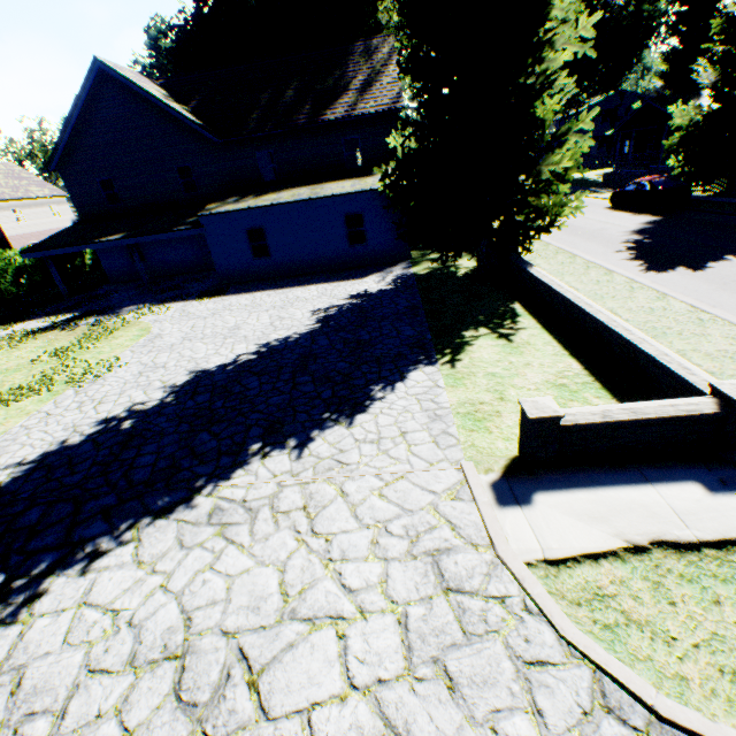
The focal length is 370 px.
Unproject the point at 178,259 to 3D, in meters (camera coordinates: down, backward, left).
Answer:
(-7.15, -24.20, 12.44)

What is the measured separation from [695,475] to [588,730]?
3.43 meters

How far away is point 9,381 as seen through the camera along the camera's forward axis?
444 inches

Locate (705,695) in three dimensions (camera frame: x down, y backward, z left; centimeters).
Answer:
(258, -290, -266)

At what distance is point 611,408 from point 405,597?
3.60 m

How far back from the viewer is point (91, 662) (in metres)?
3.76

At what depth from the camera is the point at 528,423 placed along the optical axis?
498 centimetres

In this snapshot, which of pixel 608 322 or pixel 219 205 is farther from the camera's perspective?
pixel 219 205

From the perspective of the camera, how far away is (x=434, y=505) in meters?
4.96

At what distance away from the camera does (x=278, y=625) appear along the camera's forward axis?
385 centimetres

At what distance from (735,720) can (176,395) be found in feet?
32.3

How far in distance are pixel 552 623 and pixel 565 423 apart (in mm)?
2389

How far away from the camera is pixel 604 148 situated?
60000 millimetres

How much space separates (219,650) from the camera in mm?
3713

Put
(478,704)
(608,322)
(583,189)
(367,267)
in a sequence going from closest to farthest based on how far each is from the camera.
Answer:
(478,704) < (608,322) < (367,267) < (583,189)

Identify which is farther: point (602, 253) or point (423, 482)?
point (602, 253)

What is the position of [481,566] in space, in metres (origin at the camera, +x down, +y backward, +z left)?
(2.21, -4.10, -1.26)

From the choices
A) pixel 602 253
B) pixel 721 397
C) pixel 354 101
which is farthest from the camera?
pixel 354 101

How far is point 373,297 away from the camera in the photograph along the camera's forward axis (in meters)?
13.8

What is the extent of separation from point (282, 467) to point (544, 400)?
4.15m

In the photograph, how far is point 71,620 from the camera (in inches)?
164

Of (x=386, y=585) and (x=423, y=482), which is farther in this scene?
(x=423, y=482)

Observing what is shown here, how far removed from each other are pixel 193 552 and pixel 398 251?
54.1 feet
